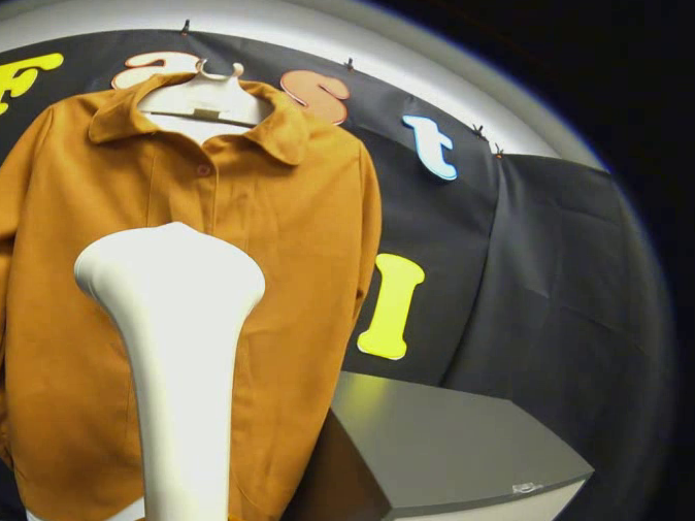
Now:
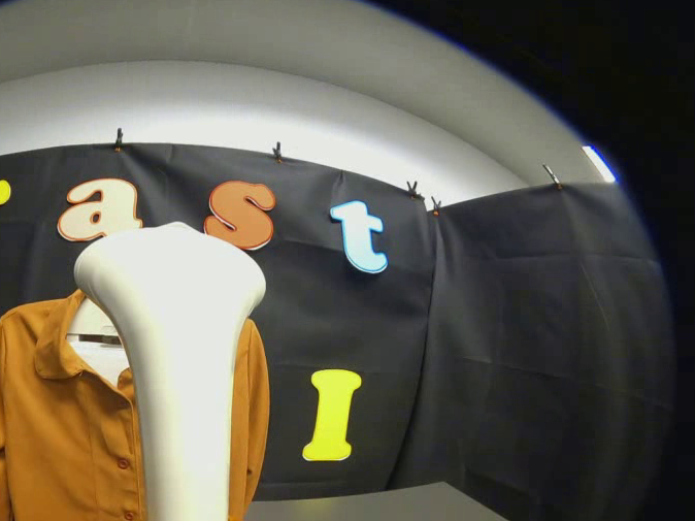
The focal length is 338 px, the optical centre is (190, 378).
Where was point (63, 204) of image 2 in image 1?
[120, 67]
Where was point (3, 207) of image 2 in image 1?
[52, 72]
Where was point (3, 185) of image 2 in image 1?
[55, 56]
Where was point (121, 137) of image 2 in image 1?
[188, 26]
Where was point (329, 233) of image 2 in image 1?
[402, 134]
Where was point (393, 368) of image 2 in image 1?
[455, 274]
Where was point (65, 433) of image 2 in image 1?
[110, 214]
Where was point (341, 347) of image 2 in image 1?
[408, 237]
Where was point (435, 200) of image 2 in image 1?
[498, 147]
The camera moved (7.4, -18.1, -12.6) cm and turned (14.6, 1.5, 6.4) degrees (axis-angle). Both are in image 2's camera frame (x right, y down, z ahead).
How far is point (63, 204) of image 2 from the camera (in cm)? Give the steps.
Same point in image 1: (120, 67)
Lens distortion: too large to triangulate
Depth by eye ≈ 77.7 cm
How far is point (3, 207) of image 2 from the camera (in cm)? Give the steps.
Same point in image 1: (52, 72)
Lens distortion: too large to triangulate
Depth by eye ≈ 74.9 cm
